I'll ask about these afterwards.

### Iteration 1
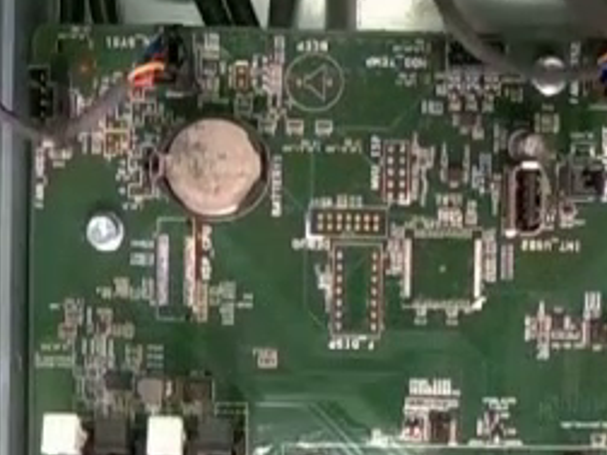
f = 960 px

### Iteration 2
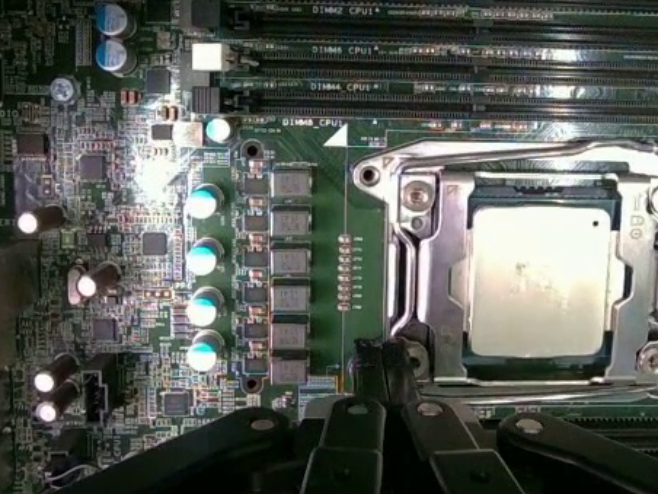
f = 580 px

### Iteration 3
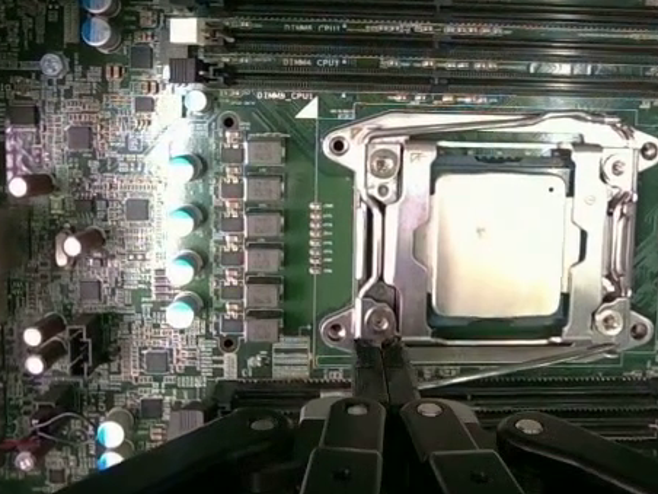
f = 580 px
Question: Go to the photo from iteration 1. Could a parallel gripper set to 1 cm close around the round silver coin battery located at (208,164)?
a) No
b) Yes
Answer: a)

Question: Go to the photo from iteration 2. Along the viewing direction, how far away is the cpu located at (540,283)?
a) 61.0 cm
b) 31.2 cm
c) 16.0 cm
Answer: c)

